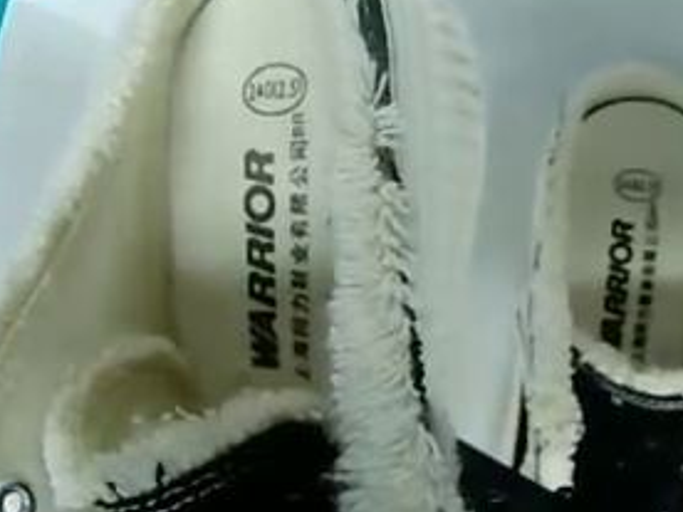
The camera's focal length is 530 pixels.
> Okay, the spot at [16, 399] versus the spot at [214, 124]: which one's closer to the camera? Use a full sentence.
Between the spot at [16, 399] and the spot at [214, 124], the one that comes first in depth is the spot at [16, 399].
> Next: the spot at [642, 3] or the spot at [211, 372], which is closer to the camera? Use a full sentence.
Looking at the spot at [642, 3] and the spot at [211, 372], the camera sits closer to the spot at [211, 372].
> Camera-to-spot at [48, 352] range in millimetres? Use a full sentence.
The camera is separated from the spot at [48, 352] by 84mm.
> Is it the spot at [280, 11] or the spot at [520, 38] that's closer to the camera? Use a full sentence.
Between the spot at [520, 38] and the spot at [280, 11], the nearer to the camera turns out to be the spot at [280, 11].
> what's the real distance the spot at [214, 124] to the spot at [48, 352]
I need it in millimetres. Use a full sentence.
The spot at [48, 352] lies at a distance from the spot at [214, 124] of about 55mm.
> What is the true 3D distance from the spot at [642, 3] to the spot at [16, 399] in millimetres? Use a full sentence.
The distance separating the spot at [642, 3] and the spot at [16, 399] is roughly 264mm.
